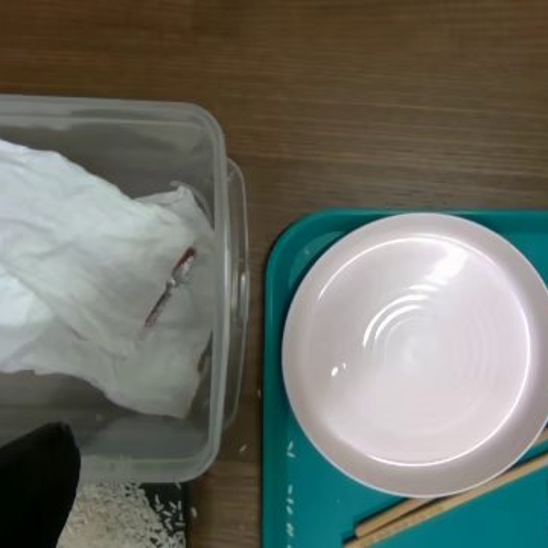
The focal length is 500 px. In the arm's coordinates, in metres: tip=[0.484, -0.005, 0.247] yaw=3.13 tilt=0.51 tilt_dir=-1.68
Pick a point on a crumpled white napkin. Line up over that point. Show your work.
Crumpled white napkin: at (70, 289)
Going straight down, the gripper lands at: (295, 343)
Offset right in the picture ≈ -0.133 m
Offset up in the picture ≈ 0.033 m
Picture right, in the arm's axes = (cos(yaw), sin(yaw)) = (cos(3.13), sin(3.13)) = (-1.000, 0.012)
Picture up, in the arm's axes = (-sin(yaw), cos(yaw)) = (-0.012, -1.000)
Move = offset right · picture right + offset up · picture up = -0.133 · (-1.000, 0.012) + 0.033 · (-0.012, -1.000) = (0.133, -0.035) m
Target = tip + move = (0.484, -0.005) + (0.133, -0.035) = (0.617, -0.040) m
Length of the move = √(0.133² + (-0.035)²) = 0.138 m
Lined up before moving (within 0.02 m)? 0.138 ≥ 0.02, so no
